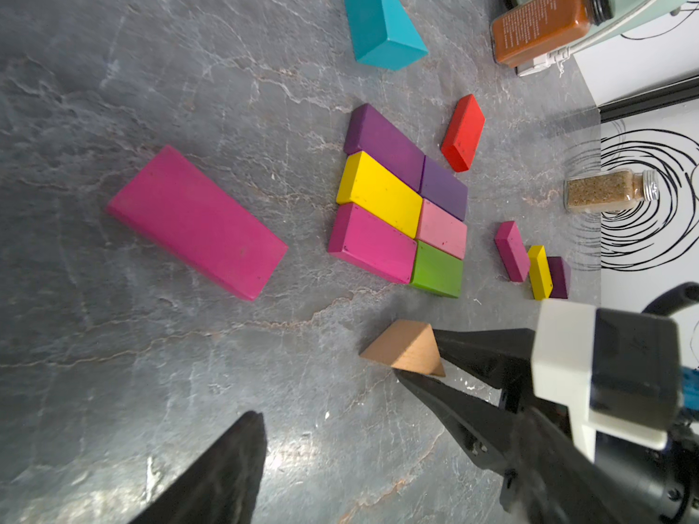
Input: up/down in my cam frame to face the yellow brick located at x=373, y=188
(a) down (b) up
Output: b
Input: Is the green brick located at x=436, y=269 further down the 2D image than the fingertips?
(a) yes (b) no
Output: b
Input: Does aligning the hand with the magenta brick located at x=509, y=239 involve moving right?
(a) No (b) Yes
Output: b
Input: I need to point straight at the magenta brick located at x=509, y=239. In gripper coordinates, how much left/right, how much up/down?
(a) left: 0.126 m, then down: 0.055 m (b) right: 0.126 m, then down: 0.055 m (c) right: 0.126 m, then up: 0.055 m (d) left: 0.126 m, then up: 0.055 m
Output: b
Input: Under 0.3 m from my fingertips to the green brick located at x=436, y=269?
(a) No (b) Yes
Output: b
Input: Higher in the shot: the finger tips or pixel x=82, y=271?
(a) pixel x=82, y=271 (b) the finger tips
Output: a
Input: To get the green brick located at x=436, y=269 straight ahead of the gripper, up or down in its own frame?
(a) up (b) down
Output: b
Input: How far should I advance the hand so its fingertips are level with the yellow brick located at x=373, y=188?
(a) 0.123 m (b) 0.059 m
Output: a
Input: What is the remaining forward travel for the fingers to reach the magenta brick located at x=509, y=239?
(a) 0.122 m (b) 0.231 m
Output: b
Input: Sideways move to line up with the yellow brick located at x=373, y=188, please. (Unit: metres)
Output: left: 0.008 m
